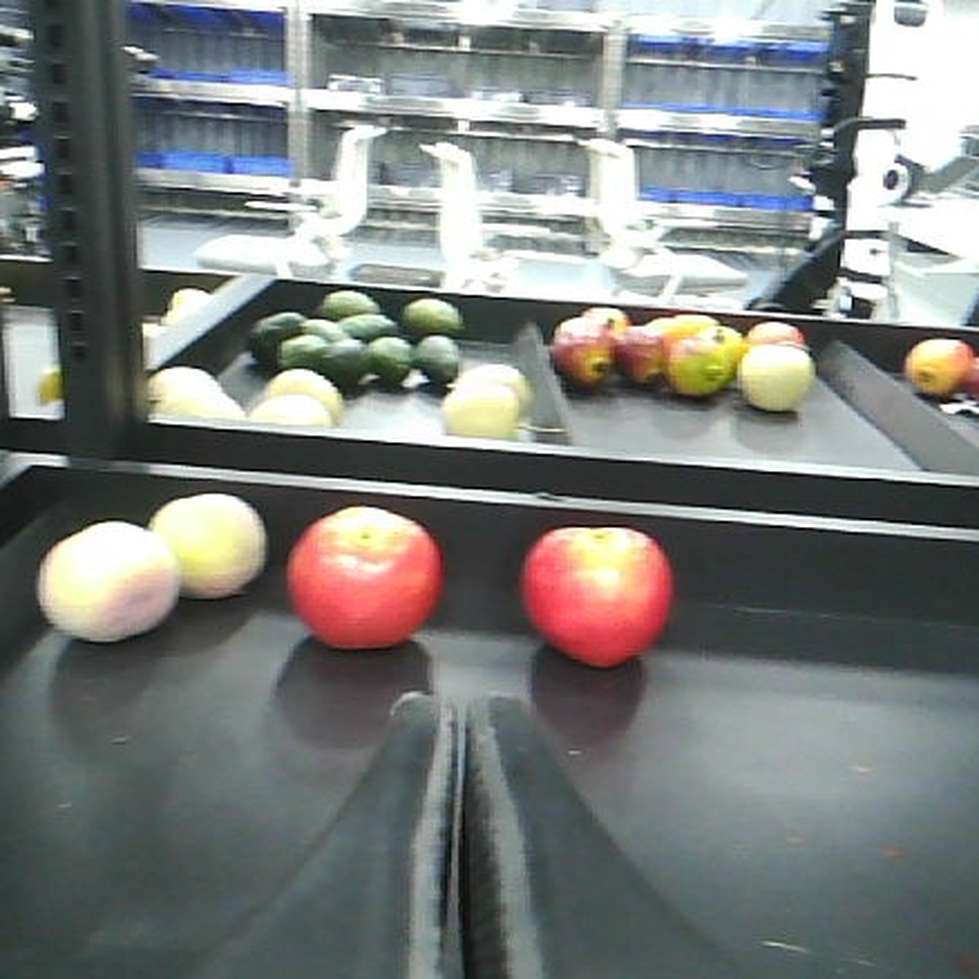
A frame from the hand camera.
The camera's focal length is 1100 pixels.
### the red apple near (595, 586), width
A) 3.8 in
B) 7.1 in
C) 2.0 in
A) 3.8 in

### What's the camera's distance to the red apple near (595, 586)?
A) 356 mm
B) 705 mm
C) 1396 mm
B) 705 mm

